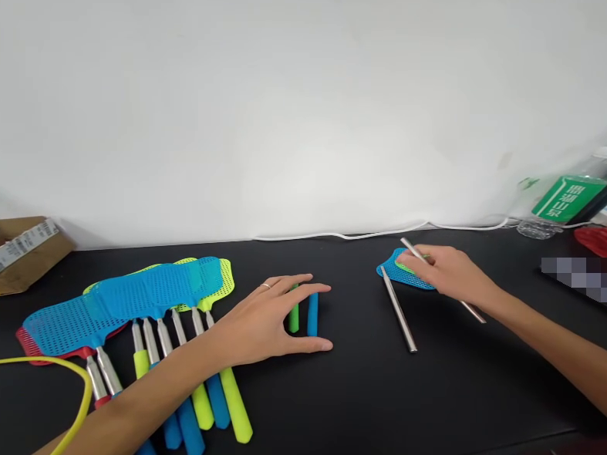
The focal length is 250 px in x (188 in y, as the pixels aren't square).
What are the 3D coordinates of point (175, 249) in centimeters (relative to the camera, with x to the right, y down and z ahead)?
(-24.6, 5.9, 50.4)

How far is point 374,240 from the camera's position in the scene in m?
0.490

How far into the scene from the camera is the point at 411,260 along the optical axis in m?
0.321

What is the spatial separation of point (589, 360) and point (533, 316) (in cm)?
5.6

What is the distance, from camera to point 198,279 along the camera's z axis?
38.2cm

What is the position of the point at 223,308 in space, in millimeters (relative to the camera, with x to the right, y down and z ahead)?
(-107, 148, 343)

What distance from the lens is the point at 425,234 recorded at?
1.705 ft

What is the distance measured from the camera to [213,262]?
419mm

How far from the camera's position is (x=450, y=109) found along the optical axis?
41.6 cm

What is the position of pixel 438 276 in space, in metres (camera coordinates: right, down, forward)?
(0.165, 0.079, 0.281)

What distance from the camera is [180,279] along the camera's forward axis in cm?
38.2

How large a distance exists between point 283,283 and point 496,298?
25.0 centimetres

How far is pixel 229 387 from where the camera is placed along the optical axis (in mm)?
241

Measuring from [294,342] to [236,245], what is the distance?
0.970 ft

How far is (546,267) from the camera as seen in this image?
0.374 metres
